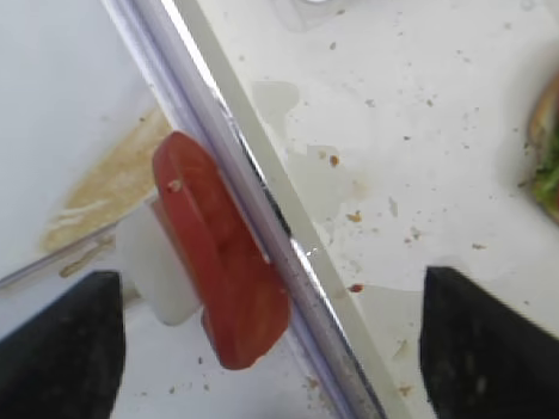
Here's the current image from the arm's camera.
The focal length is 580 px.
The red tomato slice at (243, 295) is located 9 cm from the end effector's fingertips.
